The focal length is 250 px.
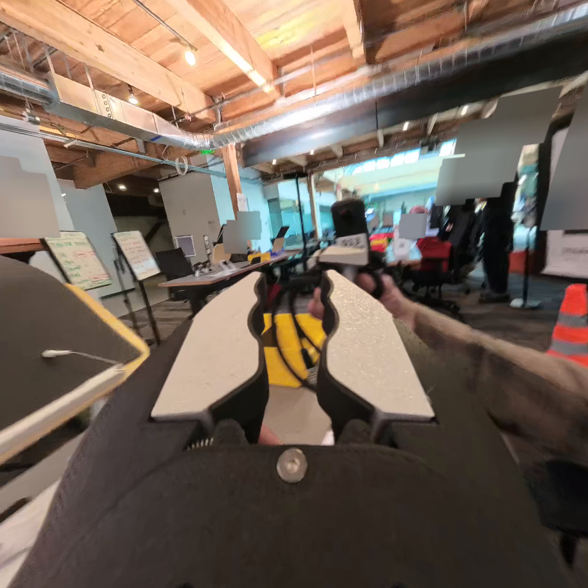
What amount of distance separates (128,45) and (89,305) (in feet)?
13.560

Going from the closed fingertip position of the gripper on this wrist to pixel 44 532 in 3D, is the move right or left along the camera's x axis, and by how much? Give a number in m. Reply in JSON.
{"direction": "left", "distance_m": 0.045}

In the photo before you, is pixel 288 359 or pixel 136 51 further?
pixel 136 51

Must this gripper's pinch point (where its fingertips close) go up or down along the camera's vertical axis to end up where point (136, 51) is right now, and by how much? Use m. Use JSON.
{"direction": "up", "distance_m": 2.922}

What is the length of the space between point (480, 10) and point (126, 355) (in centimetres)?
446.8

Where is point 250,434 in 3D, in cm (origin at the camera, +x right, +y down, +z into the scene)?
(-7.1, 22.8, 40.1)

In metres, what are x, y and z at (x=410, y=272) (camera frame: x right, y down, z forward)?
(1.173, -0.217, 2.477)

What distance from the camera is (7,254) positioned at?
119.8 cm

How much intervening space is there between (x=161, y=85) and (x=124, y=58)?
48.6 centimetres

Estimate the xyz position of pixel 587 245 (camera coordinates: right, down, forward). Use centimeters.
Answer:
(54.1, -9.0, 45.4)

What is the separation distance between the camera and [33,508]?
364 millimetres

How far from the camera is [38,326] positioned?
1.239 ft

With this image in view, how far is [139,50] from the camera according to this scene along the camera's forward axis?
3006 millimetres

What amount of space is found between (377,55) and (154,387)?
4.782 metres

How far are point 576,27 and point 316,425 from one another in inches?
176.49

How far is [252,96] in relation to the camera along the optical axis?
400.7 cm

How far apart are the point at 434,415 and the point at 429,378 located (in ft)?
0.037

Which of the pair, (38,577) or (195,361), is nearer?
(38,577)

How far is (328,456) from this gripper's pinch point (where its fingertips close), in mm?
102

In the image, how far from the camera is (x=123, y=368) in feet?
1.264

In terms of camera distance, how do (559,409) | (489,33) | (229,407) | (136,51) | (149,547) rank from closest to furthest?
(149,547)
(229,407)
(559,409)
(489,33)
(136,51)

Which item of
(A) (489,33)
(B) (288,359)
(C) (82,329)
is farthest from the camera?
(A) (489,33)

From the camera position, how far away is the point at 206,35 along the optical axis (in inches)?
97.54

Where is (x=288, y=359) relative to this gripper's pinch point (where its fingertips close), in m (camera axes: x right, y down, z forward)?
(-0.013, 0.153, 0.397)

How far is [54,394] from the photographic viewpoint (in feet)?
1.051

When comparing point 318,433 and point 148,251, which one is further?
point 148,251

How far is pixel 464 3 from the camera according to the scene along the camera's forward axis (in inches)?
107.45
